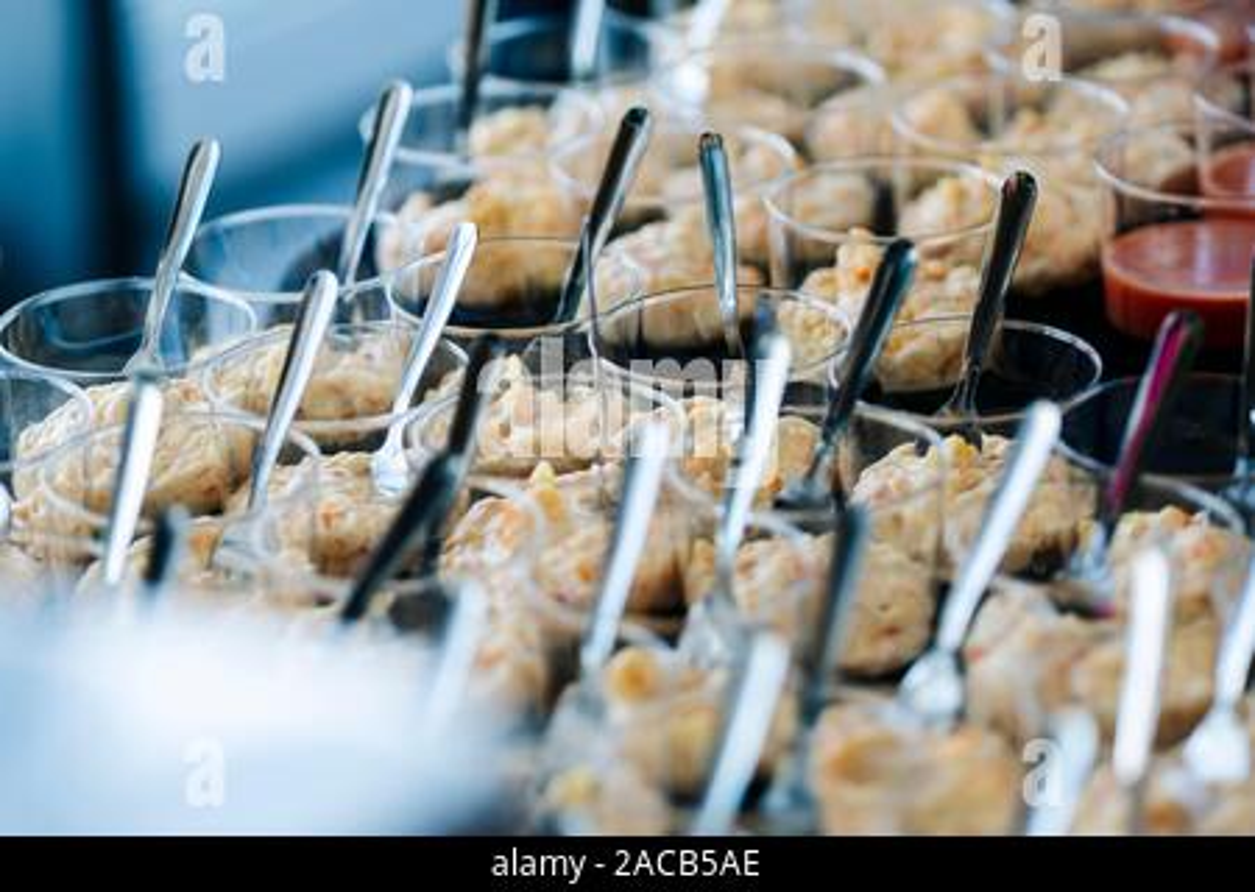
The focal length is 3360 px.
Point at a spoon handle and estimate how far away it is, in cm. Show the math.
Location: (1142, 678)
Opposite edges: (1130, 832), (1155, 550)
Span in the image = sqrt((1155 - 1130)**2 + (832 - 550)**2) = 283 px
Real span ~ 6.1 cm
Depth = focal length * real span / span in the image = 3360 * 6.1 / 283 = 72.4 cm
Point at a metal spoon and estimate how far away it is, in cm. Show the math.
Location: (980, 572)
Opposite edges: (921, 717), (1050, 402)
Span in the image = sqrt((1050 - 921)**2 + (717 - 402)**2) = 340 px
Real span ~ 7.9 cm
Depth = focal length * real span / span in the image = 3360 * 7.9 / 340 = 78.1 cm
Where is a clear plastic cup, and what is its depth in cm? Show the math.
Location: (174, 478)
Opposite edges: (18, 503), (319, 458)
Span in the image = sqrt((319 - 18)**2 + (503 - 458)**2) = 304 px
Real span ~ 7.8 cm
Depth = focal length * real span / span in the image = 3360 * 7.8 / 304 = 86.2 cm
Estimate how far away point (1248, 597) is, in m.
0.766
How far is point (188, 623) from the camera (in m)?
0.781
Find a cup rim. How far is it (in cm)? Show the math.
Location: (179, 416)
Opposite edges: (40, 475), (322, 458)
Span in the image = sqrt((322 - 40)**2 + (475 - 458)**2) = 283 px
Real span ~ 6.9 cm
Depth = focal length * real span / span in the image = 3360 * 6.9 / 283 = 81.9 cm
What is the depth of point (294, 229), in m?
1.061
